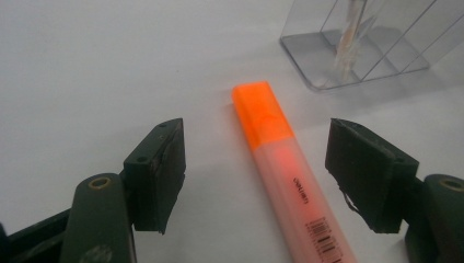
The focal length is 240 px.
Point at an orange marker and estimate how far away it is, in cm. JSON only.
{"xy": [279, 164], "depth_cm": 11.8}
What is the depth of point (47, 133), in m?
0.12
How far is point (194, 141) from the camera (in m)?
0.13
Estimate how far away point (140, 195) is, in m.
0.07
